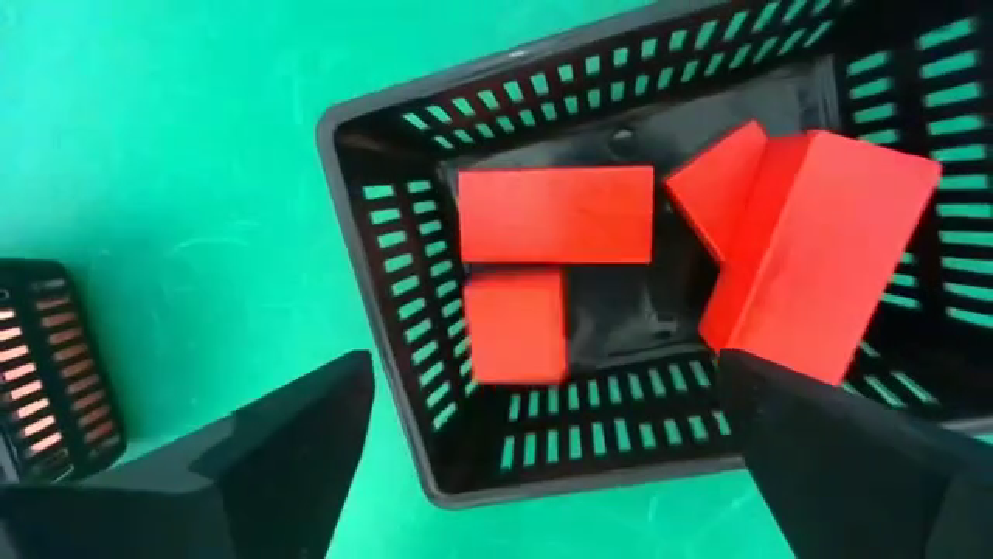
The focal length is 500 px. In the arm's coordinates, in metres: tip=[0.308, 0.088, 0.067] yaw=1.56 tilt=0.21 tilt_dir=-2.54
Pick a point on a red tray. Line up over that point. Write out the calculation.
Red tray: pixel (618, 323)
Going straight down, the gripper lands at: (552, 322)
Gap right in the picture ≈ 0.022 m
Gap up in the picture ≈ -0.008 m
Picture right, in the arm's axes = (cos(yaw), sin(yaw)) = (cos(1.56), sin(1.56)) = (0.011, 1.000)
Picture up, in the arm's axes = (-sin(yaw), cos(yaw)) = (-1.000, 0.011)
Move = gap right · picture right + gap up · picture up = 0.022 · (0.011, 1.000) + (-0.008) · (-1.000, 0.011) = (0.008, 0.022) m
Target = tip + move = (0.308, 0.088) + (0.008, 0.022) = (0.316, 0.110) m
Distance to move = √(0.008² + 0.022²) = 0.023 m
Already lined up (within 0.02 m)? 0.023 ≥ 0.02, so no
